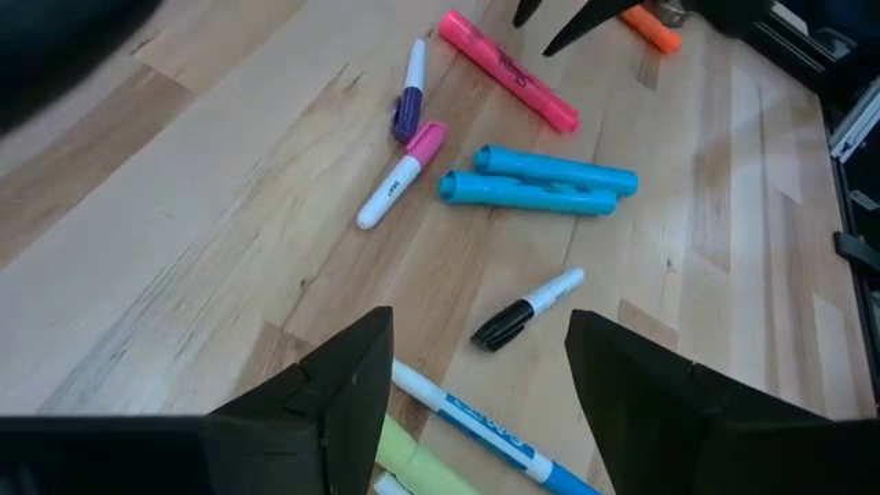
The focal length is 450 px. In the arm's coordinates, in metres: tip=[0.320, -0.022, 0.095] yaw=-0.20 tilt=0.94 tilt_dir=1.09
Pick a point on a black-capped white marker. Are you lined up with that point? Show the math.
Black-capped white marker: pixel (530, 305)
Spot straight below the gripper: (383, 411)
Gap right in the image ≈ 0.072 m
Gap up in the image ≈ 0.055 m
Image right, in the arm's axes = (cos(yaw), sin(yaw)) = (cos(-0.20), sin(-0.20)) = (0.980, -0.199)
Image up, in the arm's axes = (-sin(yaw), cos(yaw)) = (0.199, 0.980)
Move = gap right * image right + gap up * image up = 0.072 * (0.980, -0.199) + 0.055 * (0.199, 0.980) = (0.082, 0.040) m
Goal = tip + move = (0.320, -0.022) + (0.082, 0.040) = (0.402, 0.018) m
Length of the move = sqrt(0.082^2 + 0.040^2) = 0.091 m
Lined up (within 0.02 m)? 0.091 >= 0.02, so no
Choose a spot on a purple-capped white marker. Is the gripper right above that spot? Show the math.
Purple-capped white marker: pixel (407, 112)
Spot straight below the gripper: (383, 411)
Gap right in the image ≈ -0.002 m
Gap up in the image ≈ 0.166 m
Image right, in the arm's axes = (cos(yaw), sin(yaw)) = (cos(-0.20), sin(-0.20)) = (0.980, -0.199)
Image up, in the arm's axes = (-sin(yaw), cos(yaw)) = (0.199, 0.980)
Move = gap right * image right + gap up * image up = -0.002 * (0.980, -0.199) + 0.166 * (0.199, 0.980) = (0.031, 0.163) m
Goal = tip + move = (0.320, -0.022) + (0.031, 0.163) = (0.351, 0.141) m
Length of the move = sqrt(0.031^2 + 0.163^2) = 0.166 m
Lined up (within 0.02 m)? 0.166 >= 0.02, so no
